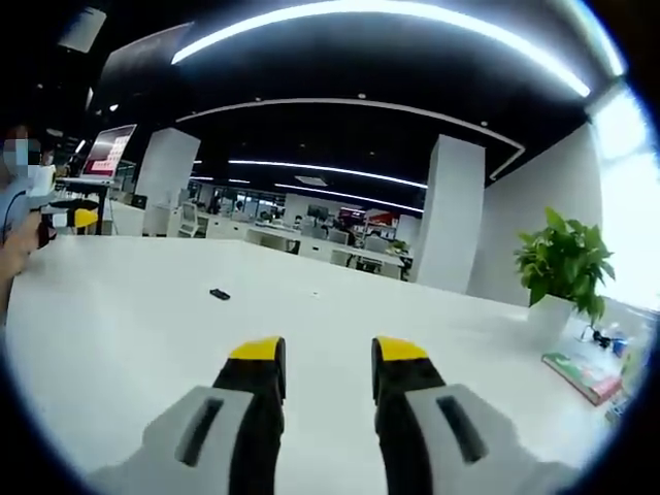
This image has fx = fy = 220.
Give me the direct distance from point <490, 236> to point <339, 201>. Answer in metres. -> 2.67 metres.
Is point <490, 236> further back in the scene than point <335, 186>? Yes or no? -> No.
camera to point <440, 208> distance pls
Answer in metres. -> 2.08 metres.
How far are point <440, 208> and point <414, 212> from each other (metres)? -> 1.85 metres.
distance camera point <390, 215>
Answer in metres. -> 3.92 metres.
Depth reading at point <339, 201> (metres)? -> 4.03 metres.
